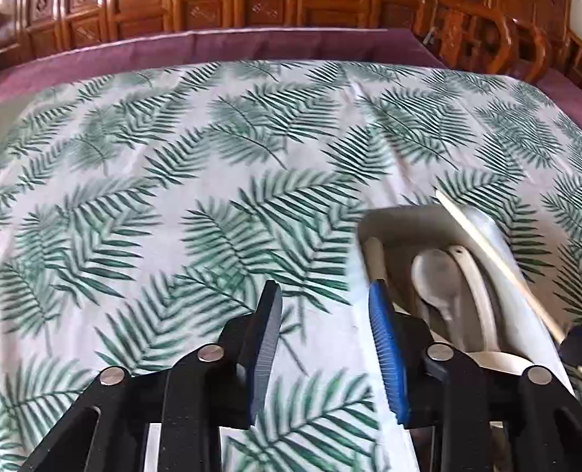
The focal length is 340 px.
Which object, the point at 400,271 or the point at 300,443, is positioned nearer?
the point at 300,443

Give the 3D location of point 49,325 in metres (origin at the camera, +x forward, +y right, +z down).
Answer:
(0.223, -0.206, 0.080)

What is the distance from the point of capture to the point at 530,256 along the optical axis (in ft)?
0.91

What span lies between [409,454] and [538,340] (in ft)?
0.41

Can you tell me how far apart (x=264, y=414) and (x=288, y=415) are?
0.052ft

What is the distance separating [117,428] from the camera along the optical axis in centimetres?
5.8

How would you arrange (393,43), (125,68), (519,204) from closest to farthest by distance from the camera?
(519,204) < (125,68) < (393,43)

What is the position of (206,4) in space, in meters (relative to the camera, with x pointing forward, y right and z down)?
(0.923, -0.316, -0.781)

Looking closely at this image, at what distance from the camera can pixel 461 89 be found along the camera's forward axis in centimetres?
50.1

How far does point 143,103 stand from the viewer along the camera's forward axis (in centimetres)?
43.3

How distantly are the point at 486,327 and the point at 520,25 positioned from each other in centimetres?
86.9

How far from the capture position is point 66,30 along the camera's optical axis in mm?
890

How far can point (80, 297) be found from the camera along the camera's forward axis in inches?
9.56

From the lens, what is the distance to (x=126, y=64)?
0.78m

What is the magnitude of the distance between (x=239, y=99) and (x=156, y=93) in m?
0.14

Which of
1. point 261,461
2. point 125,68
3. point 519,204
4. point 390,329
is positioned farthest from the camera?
point 125,68

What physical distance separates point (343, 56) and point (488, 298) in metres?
0.80

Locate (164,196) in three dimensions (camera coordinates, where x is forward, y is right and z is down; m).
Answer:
(0.318, -0.128, -0.038)

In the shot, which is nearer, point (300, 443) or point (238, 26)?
point (300, 443)

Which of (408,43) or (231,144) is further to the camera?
(408,43)

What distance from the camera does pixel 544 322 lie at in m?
0.17

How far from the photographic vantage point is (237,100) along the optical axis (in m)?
0.44

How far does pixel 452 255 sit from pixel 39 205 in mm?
432
